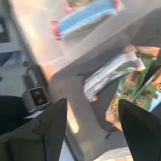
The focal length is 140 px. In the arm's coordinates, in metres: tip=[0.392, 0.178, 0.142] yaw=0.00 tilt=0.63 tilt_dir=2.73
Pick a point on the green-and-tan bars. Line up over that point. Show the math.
Green-and-tan bars: at (147, 90)
Spot straight below the gripper: (134, 84)
Offset right in the image ≈ 0.019 m
Offset up in the image ≈ -0.005 m
Image right, in the arm's axes = (cos(yaw), sin(yaw)) = (cos(0.00), sin(0.00)) = (1.000, 0.000)
Image up, in the arm's axes = (-sin(yaw), cos(yaw)) = (0.000, 1.000)
Move = offset right × image right + offset up × image up = 0.019 × (1.000, 0.000) + (-0.005) × (0.000, 1.000) = (0.019, -0.005) m
Target = tip + move = (0.392, 0.178) + (0.019, -0.005) = (0.411, 0.173) m
Length of the move = √(0.019² + (-0.005)²) = 0.01965 m
Lined up to begin with (within 0.02 m)? 0.01965 < 0.02, so yes
